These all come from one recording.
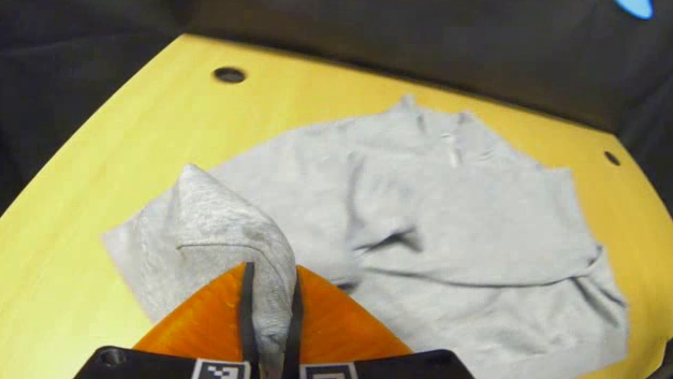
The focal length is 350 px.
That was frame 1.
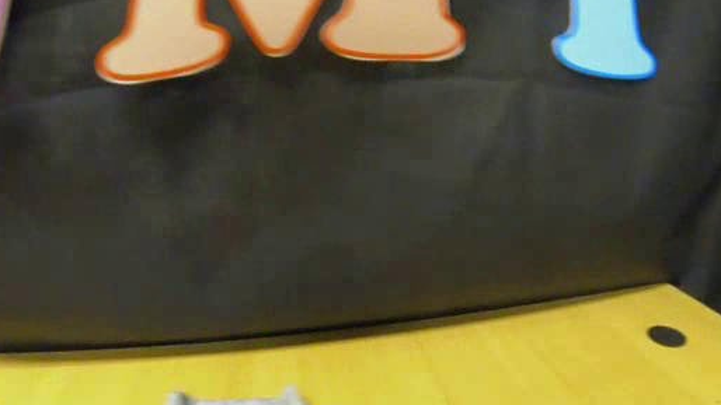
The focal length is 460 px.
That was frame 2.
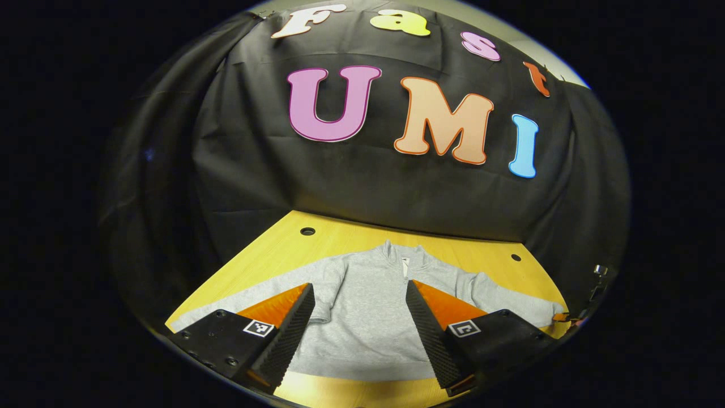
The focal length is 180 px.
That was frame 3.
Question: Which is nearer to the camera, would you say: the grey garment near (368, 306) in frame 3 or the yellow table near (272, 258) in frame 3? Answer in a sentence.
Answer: The grey garment is nearer the lens.

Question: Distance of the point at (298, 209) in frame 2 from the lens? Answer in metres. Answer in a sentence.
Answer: That's 0.420 m.

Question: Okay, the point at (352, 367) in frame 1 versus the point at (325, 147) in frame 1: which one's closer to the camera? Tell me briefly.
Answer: Should be the point at (352, 367) in frame 1.

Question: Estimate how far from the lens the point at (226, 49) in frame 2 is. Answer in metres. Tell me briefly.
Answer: About 0.370 m.

